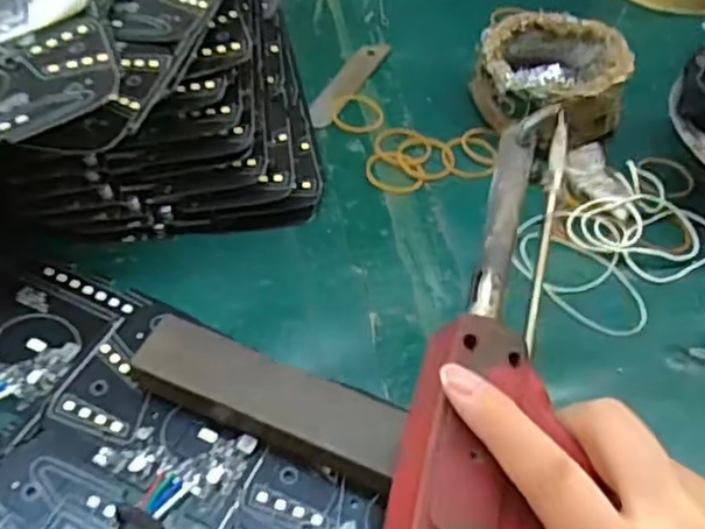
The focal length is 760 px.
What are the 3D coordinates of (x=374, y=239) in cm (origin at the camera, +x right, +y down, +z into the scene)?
(1.1, -1.3, 38.9)

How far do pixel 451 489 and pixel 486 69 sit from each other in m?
0.279

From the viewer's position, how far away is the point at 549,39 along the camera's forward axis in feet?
1.535

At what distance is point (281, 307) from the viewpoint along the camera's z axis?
356 millimetres

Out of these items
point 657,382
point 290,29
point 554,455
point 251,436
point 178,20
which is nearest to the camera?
point 554,455

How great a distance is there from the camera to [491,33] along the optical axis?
45.5 cm

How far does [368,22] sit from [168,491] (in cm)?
34.6

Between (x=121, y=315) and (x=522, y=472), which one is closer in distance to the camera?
(x=522, y=472)

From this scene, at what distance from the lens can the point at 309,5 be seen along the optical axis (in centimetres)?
52.3

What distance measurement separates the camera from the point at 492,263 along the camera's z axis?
0.268 m

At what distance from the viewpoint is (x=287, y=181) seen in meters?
0.386

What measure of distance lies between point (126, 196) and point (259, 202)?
6.6 centimetres

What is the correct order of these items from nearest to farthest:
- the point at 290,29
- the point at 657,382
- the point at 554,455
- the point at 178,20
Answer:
the point at 554,455 < the point at 657,382 < the point at 178,20 < the point at 290,29

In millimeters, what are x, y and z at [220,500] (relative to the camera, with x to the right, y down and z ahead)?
(-50, 90, 290)

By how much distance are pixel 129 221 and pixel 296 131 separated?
105 mm

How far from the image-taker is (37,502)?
28.3 cm

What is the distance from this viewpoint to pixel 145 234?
1.238ft

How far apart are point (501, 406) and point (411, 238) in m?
0.175

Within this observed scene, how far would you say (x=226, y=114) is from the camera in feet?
1.233

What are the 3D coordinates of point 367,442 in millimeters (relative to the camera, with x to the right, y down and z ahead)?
(6, 67, 288)

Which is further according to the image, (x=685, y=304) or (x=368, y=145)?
(x=368, y=145)

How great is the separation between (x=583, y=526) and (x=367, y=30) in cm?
37.8
